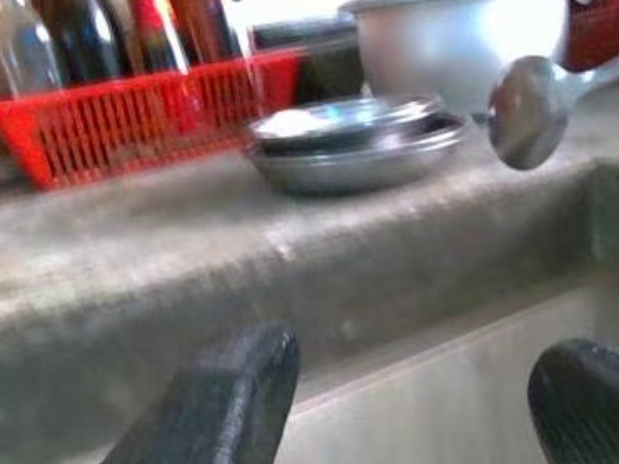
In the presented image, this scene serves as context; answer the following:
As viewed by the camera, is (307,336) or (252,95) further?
(252,95)

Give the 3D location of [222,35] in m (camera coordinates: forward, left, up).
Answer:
(0.688, 0.083, 0.191)

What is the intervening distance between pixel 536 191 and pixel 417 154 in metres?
0.078

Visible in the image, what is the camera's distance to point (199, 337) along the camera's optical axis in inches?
13.63

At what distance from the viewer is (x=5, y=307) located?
0.336 m

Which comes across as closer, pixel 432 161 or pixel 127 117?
pixel 432 161

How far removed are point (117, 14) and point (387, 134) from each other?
14.83 inches

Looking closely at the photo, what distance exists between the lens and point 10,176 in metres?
0.743

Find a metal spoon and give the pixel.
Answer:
[534,114]

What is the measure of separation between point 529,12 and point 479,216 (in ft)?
0.922

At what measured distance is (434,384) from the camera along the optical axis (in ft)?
1.364

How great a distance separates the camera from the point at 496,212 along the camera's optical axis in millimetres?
409

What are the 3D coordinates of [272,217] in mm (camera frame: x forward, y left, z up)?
(420, 22, 8)

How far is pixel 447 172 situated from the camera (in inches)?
17.85

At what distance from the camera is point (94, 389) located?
33.0 cm

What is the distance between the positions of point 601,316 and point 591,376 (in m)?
0.427

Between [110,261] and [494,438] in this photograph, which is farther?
[494,438]

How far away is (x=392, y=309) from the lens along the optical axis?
392 millimetres
